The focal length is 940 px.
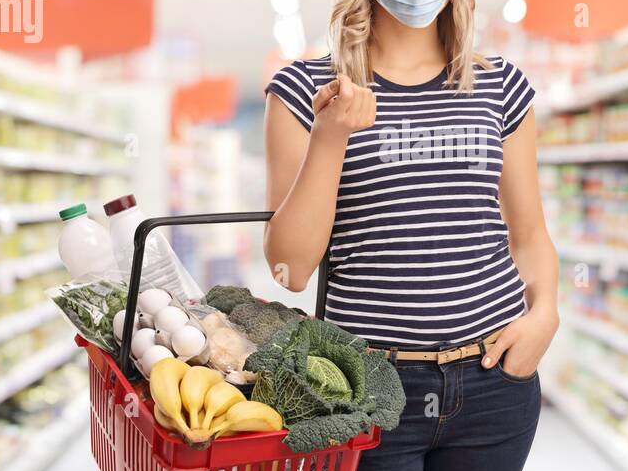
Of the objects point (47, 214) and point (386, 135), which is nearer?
point (386, 135)

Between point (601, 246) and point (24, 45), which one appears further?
point (24, 45)

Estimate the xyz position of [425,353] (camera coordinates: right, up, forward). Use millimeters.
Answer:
(151, -159, 1271)

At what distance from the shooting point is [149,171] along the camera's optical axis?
811 centimetres

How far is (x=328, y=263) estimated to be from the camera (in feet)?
4.48

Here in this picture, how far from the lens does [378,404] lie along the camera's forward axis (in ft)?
3.37

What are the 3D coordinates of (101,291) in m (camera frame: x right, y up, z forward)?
(-0.25, -0.07, 1.17)

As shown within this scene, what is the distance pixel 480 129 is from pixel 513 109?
11 centimetres

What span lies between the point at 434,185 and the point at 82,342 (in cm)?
50

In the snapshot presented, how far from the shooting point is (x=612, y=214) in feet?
14.5

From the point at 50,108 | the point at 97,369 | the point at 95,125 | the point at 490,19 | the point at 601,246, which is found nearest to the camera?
the point at 97,369

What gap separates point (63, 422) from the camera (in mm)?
5354

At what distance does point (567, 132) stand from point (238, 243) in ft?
32.5

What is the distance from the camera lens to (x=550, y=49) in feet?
32.5

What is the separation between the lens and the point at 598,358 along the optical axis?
4.88 meters

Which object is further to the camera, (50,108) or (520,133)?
(50,108)

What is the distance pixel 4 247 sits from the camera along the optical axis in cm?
509

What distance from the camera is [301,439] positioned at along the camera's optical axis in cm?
95

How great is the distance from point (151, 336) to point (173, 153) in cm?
1022

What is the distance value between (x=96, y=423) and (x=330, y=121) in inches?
22.4

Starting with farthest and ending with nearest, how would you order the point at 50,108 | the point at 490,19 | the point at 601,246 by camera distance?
1. the point at 490,19
2. the point at 50,108
3. the point at 601,246

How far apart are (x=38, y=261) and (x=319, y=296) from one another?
4.26 m

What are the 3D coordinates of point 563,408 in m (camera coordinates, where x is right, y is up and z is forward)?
(1.42, -0.99, 5.31)
